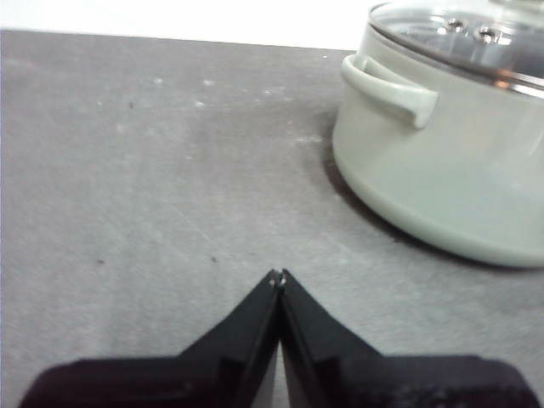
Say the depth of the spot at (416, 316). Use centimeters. 25.4 cm.
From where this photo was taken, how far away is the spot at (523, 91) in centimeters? 21.3 cm.
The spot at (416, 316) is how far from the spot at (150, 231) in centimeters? 19.5 cm.
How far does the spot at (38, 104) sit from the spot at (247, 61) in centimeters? 31.4 cm.
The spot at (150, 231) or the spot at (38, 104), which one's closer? The spot at (150, 231).
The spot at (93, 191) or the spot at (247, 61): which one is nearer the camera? The spot at (93, 191).
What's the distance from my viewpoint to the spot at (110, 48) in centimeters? 58.4 cm.
